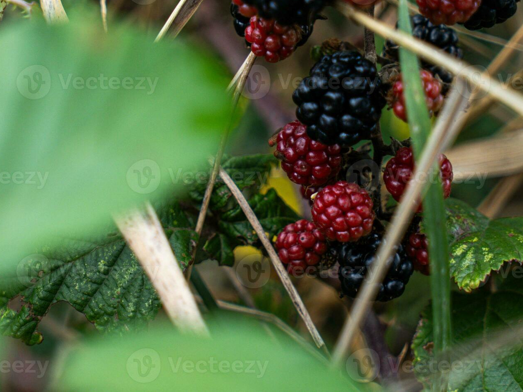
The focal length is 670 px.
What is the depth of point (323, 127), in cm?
14.3
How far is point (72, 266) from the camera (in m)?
0.169
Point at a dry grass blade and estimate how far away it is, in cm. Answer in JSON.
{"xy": [404, 211], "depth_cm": 12.9}
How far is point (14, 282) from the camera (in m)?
0.166
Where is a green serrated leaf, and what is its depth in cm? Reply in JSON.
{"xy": [87, 282], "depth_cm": 16.8}
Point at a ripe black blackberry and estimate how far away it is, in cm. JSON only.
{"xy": [340, 99], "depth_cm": 14.0}
